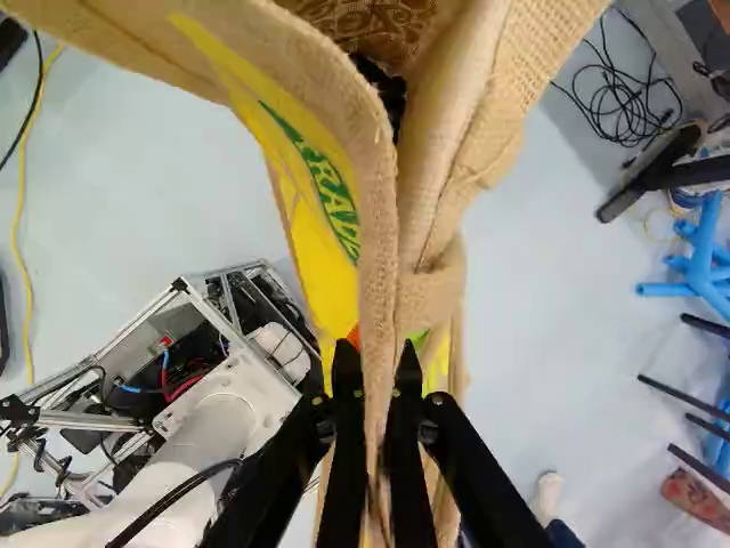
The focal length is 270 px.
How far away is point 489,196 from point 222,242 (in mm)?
1066

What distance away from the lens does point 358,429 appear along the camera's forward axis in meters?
0.111

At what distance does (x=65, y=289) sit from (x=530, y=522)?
1.554 metres

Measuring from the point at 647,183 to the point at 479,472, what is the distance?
1.521m

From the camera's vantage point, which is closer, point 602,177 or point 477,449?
point 477,449

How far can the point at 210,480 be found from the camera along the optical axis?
38.8 cm

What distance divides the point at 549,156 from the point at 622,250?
1.812ft

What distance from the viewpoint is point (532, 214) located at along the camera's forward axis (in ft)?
3.735

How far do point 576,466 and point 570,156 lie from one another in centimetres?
152.3

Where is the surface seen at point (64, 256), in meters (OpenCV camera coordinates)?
(-1.177, -0.114, 0.991)

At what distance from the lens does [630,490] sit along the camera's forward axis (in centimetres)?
147.9

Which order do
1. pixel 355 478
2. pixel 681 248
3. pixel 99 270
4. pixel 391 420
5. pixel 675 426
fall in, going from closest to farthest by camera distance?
pixel 355 478 → pixel 391 420 → pixel 99 270 → pixel 681 248 → pixel 675 426

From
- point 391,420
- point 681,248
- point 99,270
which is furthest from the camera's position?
point 681,248

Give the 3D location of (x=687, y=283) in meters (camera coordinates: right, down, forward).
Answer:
(1.369, -0.012, 1.163)

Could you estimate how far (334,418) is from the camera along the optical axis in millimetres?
122

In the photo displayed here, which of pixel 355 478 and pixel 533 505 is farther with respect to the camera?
pixel 533 505

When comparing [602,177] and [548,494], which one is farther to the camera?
[548,494]

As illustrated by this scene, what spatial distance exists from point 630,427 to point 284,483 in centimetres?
199.5

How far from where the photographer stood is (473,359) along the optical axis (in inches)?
48.51

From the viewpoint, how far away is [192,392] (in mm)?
467

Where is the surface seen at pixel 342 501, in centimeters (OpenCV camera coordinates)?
(-1.1, 6.9, 8.7)

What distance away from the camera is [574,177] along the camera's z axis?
1126 mm

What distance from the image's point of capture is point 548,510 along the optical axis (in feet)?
4.343
